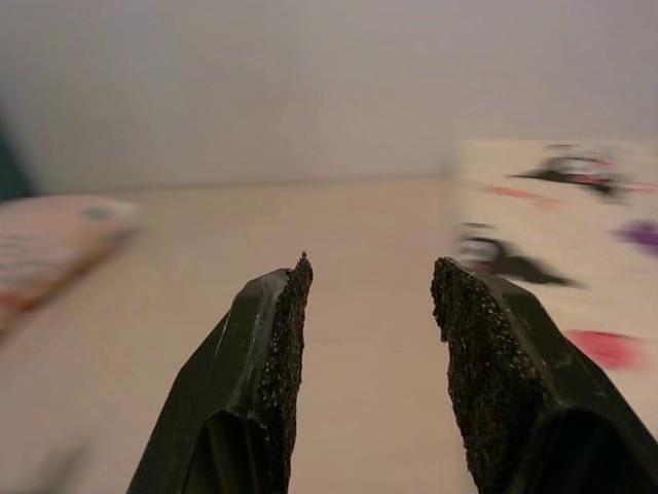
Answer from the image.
Query: Find the distance between the spot at [624, 199] and the camera. Report lengths in meters.
Result: 0.80 m
Query: Find the distance between the spot at [282, 337] and the camera. Report lengths in meters.
Result: 0.07 m
Query: Find the distance between the spot at [578, 14] and the camera. Report lengths in meters.
Result: 0.88 m
Query: Find the distance between the spot at [256, 390] and the camera. Report lengths in meters.
Result: 0.06 m
Query: Find the distance between the spot at [264, 355] and the camera. Report lengths in meters.
Result: 0.07 m
Query: Find the distance between the spot at [468, 379] and the camera. Report lengths in meters.
Result: 0.08 m
Query: What is the depth value of the spot at [213, 341]? Report lengths in meters.
Result: 0.07 m
